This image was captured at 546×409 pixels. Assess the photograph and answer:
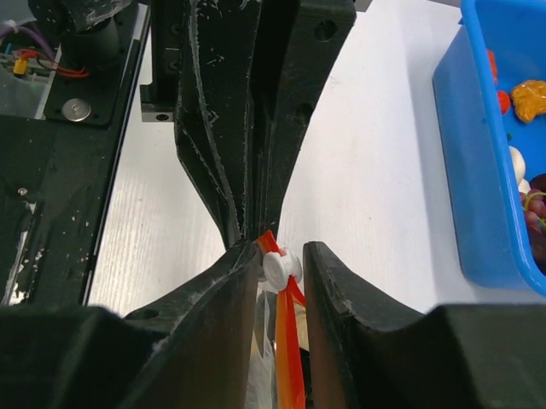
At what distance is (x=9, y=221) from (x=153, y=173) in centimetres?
14.6

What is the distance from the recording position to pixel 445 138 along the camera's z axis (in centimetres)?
49.7

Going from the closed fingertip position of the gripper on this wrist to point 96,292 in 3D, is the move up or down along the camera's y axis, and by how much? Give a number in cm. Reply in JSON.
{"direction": "down", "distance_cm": 6.9}

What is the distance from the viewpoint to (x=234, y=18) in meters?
0.115

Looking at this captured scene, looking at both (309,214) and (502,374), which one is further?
(309,214)

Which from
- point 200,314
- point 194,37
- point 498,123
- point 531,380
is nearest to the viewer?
point 531,380

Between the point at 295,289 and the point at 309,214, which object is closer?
the point at 295,289

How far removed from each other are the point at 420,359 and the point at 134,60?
512 mm

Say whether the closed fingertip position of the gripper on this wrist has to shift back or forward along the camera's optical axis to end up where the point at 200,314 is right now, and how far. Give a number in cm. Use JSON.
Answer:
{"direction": "back", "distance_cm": 7.3}

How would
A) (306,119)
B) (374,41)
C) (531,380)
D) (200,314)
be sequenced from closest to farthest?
1. (531,380)
2. (200,314)
3. (306,119)
4. (374,41)

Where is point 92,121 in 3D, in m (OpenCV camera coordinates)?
(-0.204, -0.094, 0.421)

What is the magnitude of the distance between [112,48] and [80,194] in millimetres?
174

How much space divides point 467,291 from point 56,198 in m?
0.479

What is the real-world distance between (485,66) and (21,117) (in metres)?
0.516

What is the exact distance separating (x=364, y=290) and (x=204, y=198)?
0.111m

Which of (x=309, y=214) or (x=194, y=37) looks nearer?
(x=194, y=37)

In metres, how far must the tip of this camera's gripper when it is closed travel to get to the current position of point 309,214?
0.290

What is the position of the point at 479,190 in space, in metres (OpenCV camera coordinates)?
(0.237, -0.016, 0.412)

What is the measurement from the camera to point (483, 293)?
44.1 cm

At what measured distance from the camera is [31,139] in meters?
0.406

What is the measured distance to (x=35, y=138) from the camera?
0.407 metres

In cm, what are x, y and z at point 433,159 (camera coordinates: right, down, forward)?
(22.2, -6.2, 49.7)

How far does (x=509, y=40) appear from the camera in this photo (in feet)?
1.669

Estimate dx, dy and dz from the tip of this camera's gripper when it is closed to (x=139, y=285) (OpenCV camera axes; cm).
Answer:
(-13.8, 6.5, 22.7)

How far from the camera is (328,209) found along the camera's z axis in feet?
1.455

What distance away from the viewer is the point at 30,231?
374mm

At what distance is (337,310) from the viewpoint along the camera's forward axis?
0.260 feet
